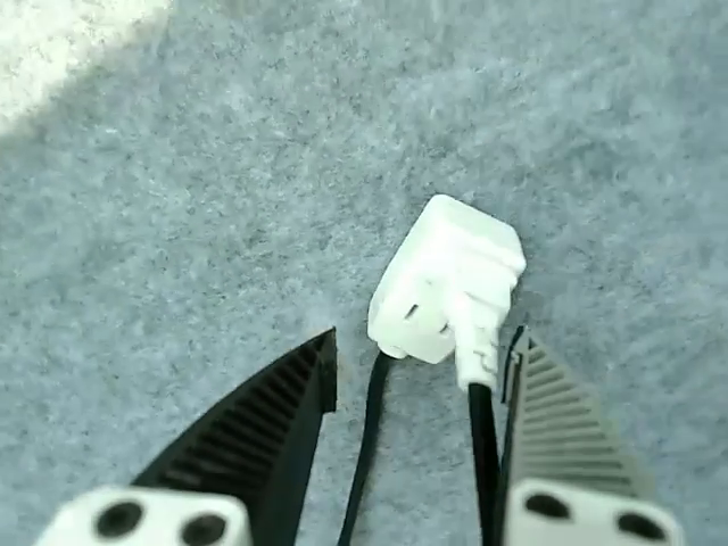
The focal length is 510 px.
whats closer to the camera point column 2, row 420 or the white socket block at column 449, row 267
(a) the white socket block at column 449, row 267
(b) point column 2, row 420
-> a
Distance from point column 164, row 200 to the white socket block at column 449, row 267?
(a) 0.173 meters
(b) 0.046 meters
(c) 0.089 meters
-> c
Give me the direct distance from point column 51, row 115 to the grey carpet at column 172, row 204.
(a) 0.027 meters
(b) 0.059 meters
(c) 0.040 meters
-> c
Point column 704, row 112 — depth?
(a) 0.021 meters
(b) 0.040 meters
(c) 0.144 meters
(d) 0.076 meters
-> c
Say which is more distant from the camera: point column 80, row 366 or point column 51, row 115.
(a) point column 51, row 115
(b) point column 80, row 366
-> b
Give me the direct distance from point column 52, row 134 to point column 2, row 420.
(a) 0.079 meters
(b) 0.121 meters
-> b
